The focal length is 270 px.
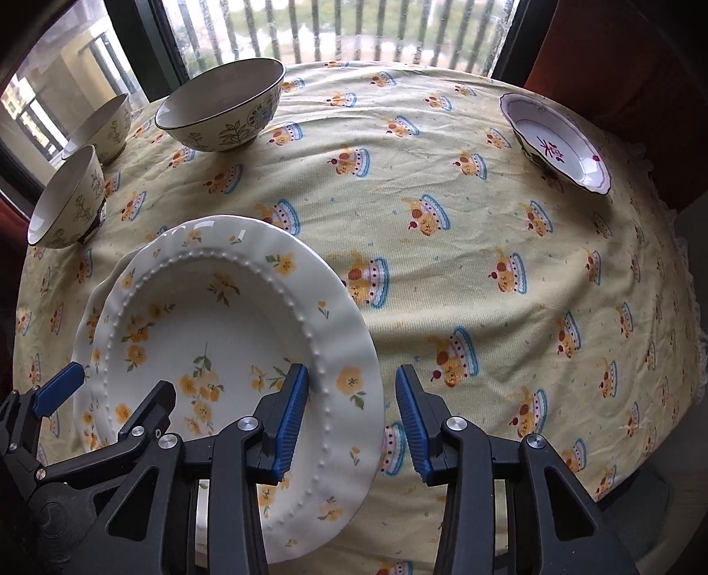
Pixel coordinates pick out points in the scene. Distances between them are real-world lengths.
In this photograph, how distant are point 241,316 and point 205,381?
46 millimetres

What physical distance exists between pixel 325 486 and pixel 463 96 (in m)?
0.426

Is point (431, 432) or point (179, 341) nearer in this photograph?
point (431, 432)

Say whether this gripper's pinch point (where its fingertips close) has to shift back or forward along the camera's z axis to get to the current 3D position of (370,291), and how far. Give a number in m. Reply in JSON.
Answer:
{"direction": "forward", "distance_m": 0.057}

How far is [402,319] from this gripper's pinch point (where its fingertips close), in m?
0.065

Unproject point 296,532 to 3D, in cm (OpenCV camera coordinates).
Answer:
(-2.5, 10.3, 8.8)

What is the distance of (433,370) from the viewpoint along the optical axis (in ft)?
0.567

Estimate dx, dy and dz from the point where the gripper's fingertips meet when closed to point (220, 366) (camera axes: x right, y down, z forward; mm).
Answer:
(-74, -2, 7)

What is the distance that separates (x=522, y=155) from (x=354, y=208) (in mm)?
224

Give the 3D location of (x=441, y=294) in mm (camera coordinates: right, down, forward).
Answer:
(64, -7, 187)

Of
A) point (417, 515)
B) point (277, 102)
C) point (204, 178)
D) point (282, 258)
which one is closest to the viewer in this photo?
point (282, 258)

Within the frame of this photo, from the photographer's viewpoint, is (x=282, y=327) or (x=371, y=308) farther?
(x=371, y=308)

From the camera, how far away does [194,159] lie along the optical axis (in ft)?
0.726

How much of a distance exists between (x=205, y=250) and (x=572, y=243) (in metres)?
0.313

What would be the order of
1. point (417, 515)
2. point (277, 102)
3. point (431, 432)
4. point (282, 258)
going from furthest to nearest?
point (277, 102)
point (417, 515)
point (282, 258)
point (431, 432)

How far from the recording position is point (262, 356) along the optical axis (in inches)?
5.21

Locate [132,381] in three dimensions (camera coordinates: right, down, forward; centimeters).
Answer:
(-14.3, 5.1, 13.0)

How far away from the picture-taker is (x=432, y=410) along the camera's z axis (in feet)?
0.284

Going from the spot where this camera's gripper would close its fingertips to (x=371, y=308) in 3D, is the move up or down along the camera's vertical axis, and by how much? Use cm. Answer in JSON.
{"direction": "up", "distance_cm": 3.3}

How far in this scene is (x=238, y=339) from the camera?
5.36 inches

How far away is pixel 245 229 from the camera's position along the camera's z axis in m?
0.128

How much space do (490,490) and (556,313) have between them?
0.195 meters

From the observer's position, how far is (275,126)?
23.6 centimetres

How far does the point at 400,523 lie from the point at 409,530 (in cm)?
1.0

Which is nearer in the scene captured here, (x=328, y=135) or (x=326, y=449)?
(x=326, y=449)

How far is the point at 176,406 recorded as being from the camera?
0.134 metres

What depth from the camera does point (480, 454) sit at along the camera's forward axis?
63mm
